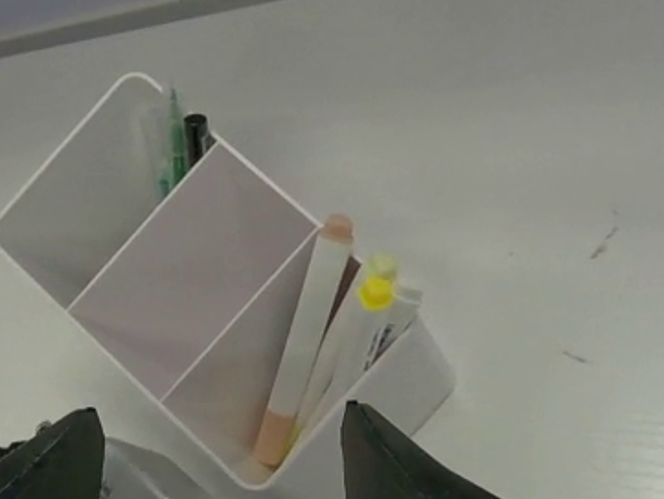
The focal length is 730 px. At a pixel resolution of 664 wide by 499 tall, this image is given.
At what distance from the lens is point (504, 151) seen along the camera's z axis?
38.0cm

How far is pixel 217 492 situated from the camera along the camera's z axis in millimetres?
343

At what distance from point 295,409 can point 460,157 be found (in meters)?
0.163

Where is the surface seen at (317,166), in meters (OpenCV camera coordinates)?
(-0.009, -0.046, 0.423)

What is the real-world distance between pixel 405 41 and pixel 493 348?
20.4 centimetres

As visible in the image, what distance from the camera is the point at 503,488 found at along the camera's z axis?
29.8 centimetres

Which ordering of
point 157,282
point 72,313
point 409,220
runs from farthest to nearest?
point 409,220
point 157,282
point 72,313

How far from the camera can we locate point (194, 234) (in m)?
0.307

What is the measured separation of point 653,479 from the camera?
0.280 metres

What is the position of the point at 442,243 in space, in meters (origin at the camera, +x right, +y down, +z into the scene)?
(0.053, -0.002, 0.366)

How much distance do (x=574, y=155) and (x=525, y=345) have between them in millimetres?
98

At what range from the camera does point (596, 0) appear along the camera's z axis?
0.406 m

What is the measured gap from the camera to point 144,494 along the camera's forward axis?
141 mm

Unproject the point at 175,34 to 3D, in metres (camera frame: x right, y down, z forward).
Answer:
(-0.115, -0.157, 0.542)

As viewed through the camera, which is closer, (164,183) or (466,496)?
(466,496)

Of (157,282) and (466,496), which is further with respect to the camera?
(157,282)

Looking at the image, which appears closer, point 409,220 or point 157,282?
point 157,282

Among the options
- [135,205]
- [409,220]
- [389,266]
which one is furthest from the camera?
[409,220]

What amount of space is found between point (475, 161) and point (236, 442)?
186mm

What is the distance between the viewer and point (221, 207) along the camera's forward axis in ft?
1.016

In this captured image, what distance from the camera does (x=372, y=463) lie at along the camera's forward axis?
117 mm

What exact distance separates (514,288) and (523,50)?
14.0cm

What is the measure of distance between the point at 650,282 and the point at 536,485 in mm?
98
